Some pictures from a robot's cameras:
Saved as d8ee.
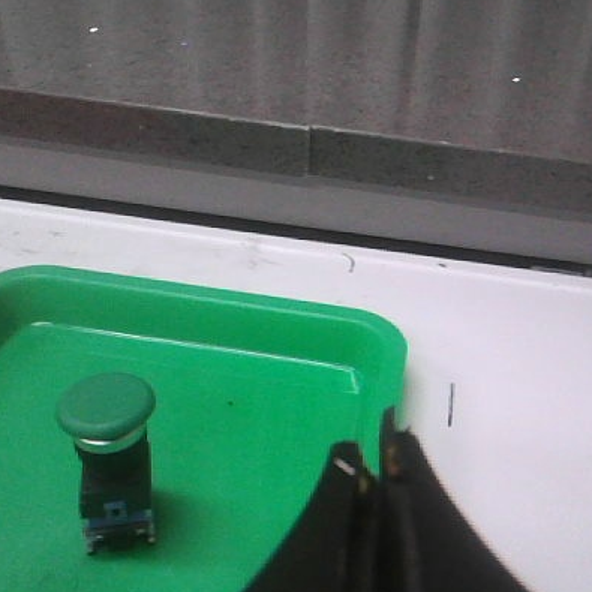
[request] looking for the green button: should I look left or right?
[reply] Left.
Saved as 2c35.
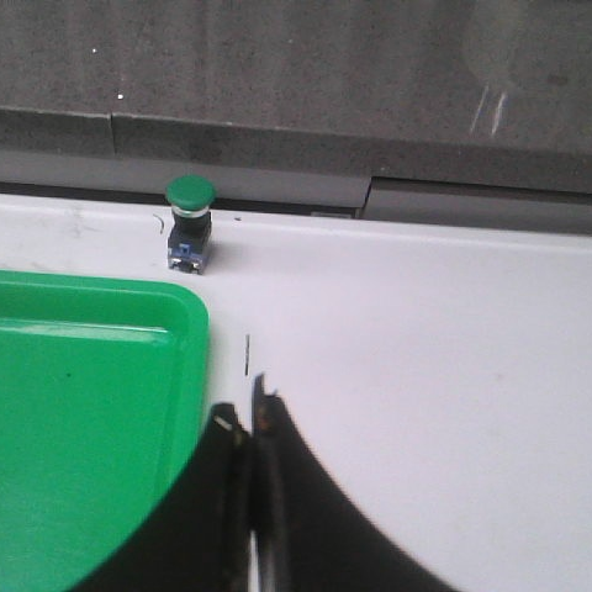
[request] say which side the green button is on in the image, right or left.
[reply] Left.
